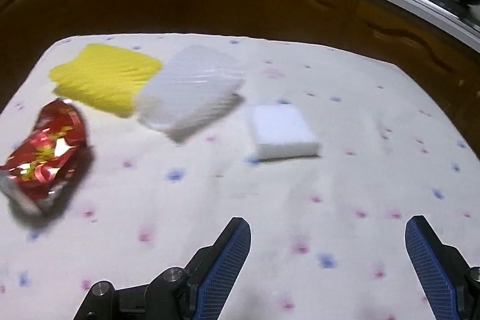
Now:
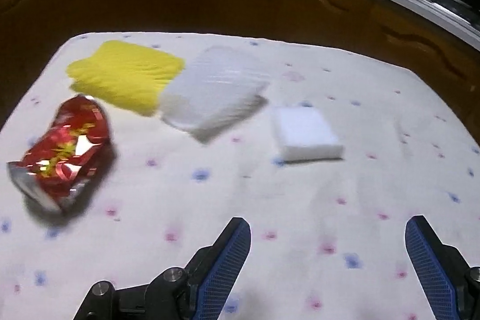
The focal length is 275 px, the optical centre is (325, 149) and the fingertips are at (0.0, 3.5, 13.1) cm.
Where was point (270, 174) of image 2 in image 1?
[244, 173]
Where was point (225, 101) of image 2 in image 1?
[200, 100]
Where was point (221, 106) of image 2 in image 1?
[196, 105]
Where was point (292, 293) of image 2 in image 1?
[263, 294]
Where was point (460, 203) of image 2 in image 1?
[444, 200]
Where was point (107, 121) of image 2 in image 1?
[84, 123]
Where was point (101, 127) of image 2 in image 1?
[79, 129]
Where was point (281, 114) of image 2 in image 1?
[257, 111]
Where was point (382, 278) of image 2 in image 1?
[358, 278]
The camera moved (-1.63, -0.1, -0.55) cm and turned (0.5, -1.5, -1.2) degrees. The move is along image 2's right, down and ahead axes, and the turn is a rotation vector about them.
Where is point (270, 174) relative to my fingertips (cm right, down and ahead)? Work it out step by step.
In image 1: (244, 173)
Lens distortion: too large to triangulate
Estimated depth ≈ 23.5 cm
Right of the camera = (x − centre x) × depth ÷ focal length = (270 − 325) × 23.5 ÷ 275 = -4.7 cm
Down from the camera = (y − centre y) × depth ÷ focal length = (174 − 149) × 23.5 ÷ 275 = 2.1 cm
Offset = (right, down, depth) − fingertips = (-4.7, 2.1, 23.5) − (0.0, 3.5, 13.1) = (-4.7, -1.4, 10.4) cm
Between the fingers? no
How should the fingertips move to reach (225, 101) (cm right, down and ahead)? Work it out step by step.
In image 1: (200, 100)
Lens distortion: too large to triangulate
Estimated depth ≈ 24.2 cm
Right of the camera ≈ -9.4 cm
Down from the camera ≈ -4.5 cm
Offset = (right, down, depth) − fingertips = (-9.4, -4.5, 24.2) − (0.0, 3.5, 13.1) = (-9.4, -8.0, 11.1) cm
Between the fingers? no
